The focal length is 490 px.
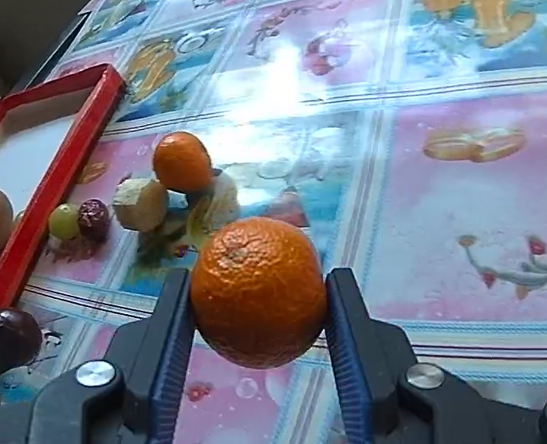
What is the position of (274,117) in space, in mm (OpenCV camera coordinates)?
(1, -64, 297)

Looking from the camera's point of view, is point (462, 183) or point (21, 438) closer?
point (21, 438)

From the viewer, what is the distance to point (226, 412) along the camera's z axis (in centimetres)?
19.8

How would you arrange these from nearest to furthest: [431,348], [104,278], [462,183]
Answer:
[431,348] → [462,183] → [104,278]

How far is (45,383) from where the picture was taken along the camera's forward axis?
0.813 ft

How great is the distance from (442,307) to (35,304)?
24.6 centimetres

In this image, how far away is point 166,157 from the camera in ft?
0.881

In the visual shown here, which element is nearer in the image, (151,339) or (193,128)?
(151,339)

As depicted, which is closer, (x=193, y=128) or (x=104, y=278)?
(x=104, y=278)

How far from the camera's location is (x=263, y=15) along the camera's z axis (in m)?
0.385

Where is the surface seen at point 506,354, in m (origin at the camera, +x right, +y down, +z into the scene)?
(0.086, 0.051, 0.163)

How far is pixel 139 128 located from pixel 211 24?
0.132 metres

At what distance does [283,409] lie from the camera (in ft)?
0.621

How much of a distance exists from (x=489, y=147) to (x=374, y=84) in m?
0.087

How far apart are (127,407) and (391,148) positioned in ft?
0.664

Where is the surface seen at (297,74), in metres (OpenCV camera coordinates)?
(0.016, -0.097, 0.312)

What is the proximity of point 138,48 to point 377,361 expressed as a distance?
45.3cm

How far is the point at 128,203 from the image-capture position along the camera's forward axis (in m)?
0.264

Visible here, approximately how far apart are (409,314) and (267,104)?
0.173 m

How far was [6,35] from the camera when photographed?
5.610ft

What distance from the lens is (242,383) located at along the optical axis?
204mm

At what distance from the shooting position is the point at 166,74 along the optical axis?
396 mm

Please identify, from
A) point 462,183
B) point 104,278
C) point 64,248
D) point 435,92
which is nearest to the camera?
point 462,183
